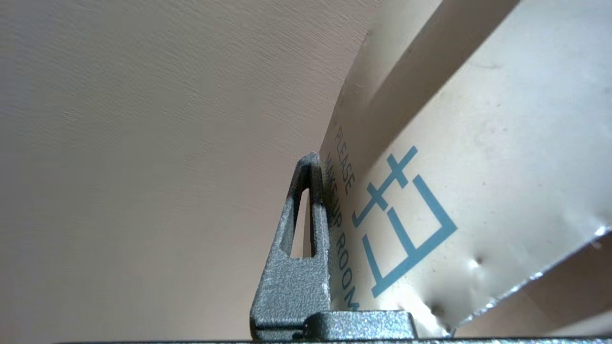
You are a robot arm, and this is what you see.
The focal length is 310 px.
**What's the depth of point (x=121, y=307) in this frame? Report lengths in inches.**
12.0

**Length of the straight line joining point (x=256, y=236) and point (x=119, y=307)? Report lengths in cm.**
15.5

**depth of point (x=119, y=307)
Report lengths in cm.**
30.4

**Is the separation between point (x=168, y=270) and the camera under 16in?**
yes

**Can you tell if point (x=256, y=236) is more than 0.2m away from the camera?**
yes

